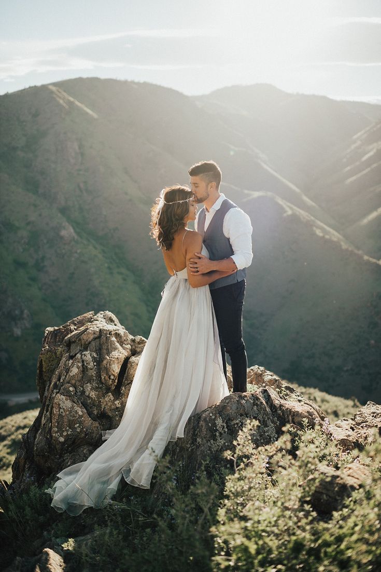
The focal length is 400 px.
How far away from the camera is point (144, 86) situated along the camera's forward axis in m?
72.0

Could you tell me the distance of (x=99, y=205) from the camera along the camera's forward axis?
1673 inches

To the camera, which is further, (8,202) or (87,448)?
(8,202)

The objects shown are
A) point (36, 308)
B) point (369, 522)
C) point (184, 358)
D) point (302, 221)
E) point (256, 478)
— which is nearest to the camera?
point (369, 522)

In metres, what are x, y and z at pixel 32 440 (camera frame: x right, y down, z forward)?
(-1.98, 1.95, 5.01)

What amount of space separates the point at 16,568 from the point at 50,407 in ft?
7.77

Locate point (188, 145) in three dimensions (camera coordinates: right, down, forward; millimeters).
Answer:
(-238, -21465, 60969)

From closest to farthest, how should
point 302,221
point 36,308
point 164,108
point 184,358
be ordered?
point 184,358 < point 36,308 < point 302,221 < point 164,108

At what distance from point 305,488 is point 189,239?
8.23 feet

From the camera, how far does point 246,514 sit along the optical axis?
223 centimetres

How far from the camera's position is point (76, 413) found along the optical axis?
4602 millimetres

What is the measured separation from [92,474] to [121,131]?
5530 centimetres

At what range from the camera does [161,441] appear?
3.81 metres

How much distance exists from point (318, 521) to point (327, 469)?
349mm

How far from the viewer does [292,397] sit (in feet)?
17.8

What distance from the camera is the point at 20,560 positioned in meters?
2.66

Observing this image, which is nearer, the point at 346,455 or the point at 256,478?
the point at 256,478

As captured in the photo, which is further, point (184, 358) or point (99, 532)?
point (184, 358)

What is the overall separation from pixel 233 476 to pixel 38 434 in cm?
319

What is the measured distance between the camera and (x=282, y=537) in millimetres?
2180

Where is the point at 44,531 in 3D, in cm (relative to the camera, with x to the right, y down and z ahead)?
(-135, 226, 368)

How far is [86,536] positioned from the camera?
3164 millimetres

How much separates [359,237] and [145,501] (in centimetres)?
5711
